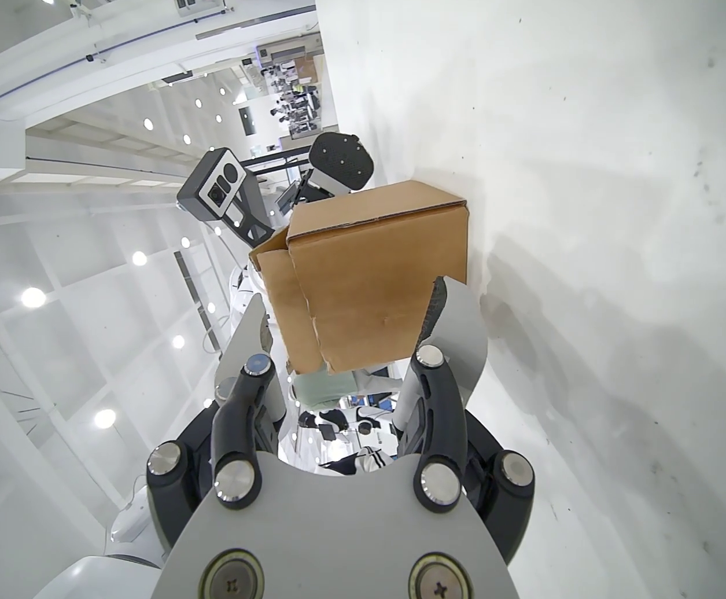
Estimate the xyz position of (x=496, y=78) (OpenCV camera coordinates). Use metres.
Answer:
(0.039, -0.065, 0.080)

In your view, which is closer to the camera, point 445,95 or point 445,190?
point 445,95

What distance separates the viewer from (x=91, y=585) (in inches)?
12.50

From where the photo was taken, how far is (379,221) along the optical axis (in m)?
0.120

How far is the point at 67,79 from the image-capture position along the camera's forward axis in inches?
90.48

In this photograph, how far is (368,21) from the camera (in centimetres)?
18.3

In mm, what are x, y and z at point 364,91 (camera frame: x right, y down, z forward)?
(-2, -195, 255)

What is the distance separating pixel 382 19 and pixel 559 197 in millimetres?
169

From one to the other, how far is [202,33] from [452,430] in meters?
4.208

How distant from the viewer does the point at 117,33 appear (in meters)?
2.390

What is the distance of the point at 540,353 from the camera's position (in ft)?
0.309

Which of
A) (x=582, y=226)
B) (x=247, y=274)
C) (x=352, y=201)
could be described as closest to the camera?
(x=582, y=226)

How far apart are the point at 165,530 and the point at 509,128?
13.4 cm

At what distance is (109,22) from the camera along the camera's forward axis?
2336 mm

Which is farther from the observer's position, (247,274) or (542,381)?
(247,274)

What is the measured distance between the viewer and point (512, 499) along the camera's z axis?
0.214 ft

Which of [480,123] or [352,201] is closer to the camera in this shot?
[480,123]

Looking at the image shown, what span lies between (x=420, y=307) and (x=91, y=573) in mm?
597

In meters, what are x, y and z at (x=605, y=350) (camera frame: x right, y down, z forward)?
(0.058, 0.012, 0.067)

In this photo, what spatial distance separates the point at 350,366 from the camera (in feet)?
0.510

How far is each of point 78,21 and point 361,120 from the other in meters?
4.162

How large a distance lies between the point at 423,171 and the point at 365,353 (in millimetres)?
110

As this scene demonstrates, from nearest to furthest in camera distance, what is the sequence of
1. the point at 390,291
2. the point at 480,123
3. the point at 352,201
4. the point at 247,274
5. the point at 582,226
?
the point at 582,226, the point at 480,123, the point at 390,291, the point at 352,201, the point at 247,274
